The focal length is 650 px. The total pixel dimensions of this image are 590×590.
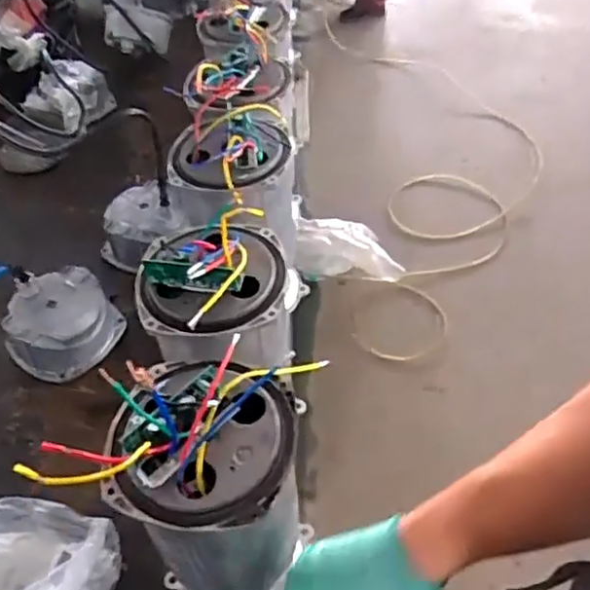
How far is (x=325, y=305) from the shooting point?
1.948m

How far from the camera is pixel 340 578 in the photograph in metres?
0.450

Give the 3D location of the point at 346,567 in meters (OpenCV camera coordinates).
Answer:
(0.034, 0.185, 0.452)

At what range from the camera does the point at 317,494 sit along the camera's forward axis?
156.4 centimetres

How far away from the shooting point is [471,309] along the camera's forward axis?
209.0 cm

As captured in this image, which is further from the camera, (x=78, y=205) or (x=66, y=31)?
(x=66, y=31)

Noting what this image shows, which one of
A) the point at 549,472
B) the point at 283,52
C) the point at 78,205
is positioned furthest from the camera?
the point at 78,205

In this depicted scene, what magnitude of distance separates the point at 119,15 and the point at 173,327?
1.002 m

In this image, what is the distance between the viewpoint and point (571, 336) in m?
2.243

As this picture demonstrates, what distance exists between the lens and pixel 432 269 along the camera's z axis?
2018mm

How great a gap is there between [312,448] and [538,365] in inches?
39.01

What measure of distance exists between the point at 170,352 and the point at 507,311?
1782mm

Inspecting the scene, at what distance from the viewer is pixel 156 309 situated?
0.551m

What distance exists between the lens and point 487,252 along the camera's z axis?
82.40 inches

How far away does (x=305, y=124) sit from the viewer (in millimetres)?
1492

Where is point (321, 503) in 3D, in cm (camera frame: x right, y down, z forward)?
(6.1, 48.9, 155.0)

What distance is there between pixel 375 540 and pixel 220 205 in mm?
349

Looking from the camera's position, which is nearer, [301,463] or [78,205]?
[78,205]

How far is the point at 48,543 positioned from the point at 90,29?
129.4 cm

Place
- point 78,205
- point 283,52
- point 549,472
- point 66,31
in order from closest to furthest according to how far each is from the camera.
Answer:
point 549,472 → point 283,52 → point 78,205 → point 66,31

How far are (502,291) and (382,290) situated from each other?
0.414m

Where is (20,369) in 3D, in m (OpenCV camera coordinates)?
(-0.342, 0.092, 0.793)

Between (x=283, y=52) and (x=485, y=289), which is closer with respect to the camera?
(x=283, y=52)
